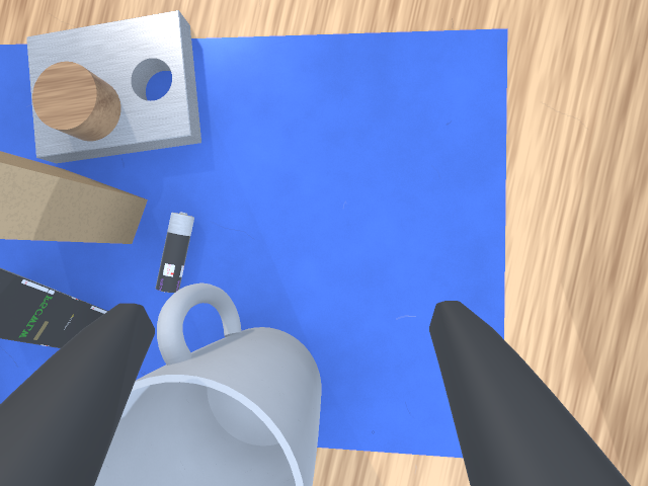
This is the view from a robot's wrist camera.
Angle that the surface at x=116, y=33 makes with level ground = 0 deg
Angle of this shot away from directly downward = 6 deg
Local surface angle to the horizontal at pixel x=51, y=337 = 90 deg
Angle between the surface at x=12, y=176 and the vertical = 0 deg
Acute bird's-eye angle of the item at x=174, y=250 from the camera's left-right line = 78 deg
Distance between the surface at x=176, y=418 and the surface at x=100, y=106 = 18.4 centimetres
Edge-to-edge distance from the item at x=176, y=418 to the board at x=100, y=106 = 9.8 centimetres
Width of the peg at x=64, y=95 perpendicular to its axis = 4.0 centimetres
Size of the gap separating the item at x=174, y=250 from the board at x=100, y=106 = 4.5 centimetres
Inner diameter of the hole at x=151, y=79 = 2.7 centimetres
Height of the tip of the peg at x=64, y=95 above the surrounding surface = 2.2 centimetres
